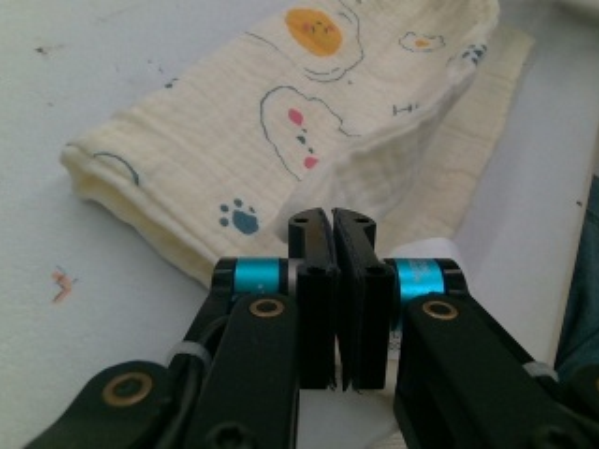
distance from camera to point (64, 300)	12.7 centimeters.
depth reading for point (569, 141)	23.4 centimeters.
point (229, 73)/point (455, 270) farther from lens	Point (229, 73).
straight-line distance point (455, 270) to point (511, 289)	9.5 centimeters.
